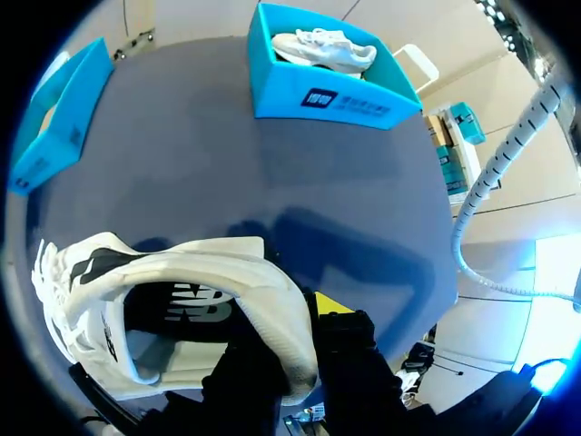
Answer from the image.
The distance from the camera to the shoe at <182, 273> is 73 mm.
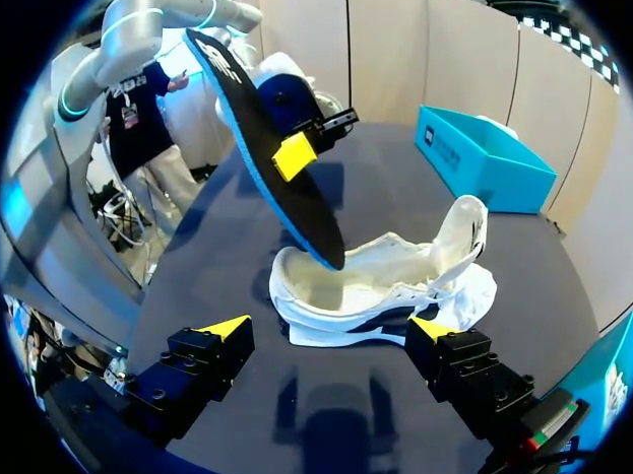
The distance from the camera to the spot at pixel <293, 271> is 214 mm.
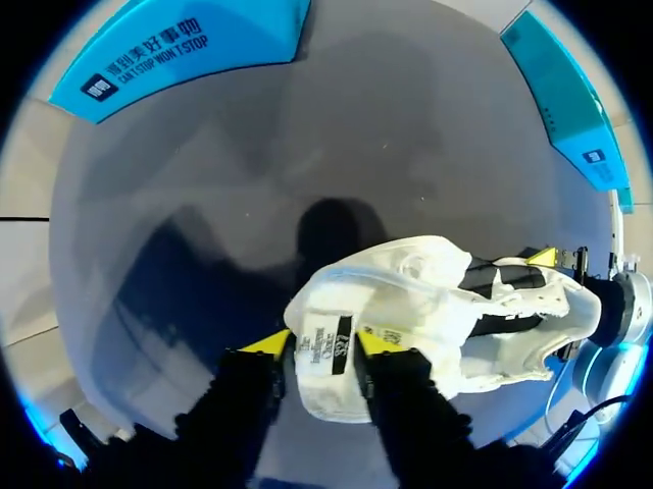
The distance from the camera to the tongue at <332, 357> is 95 mm.
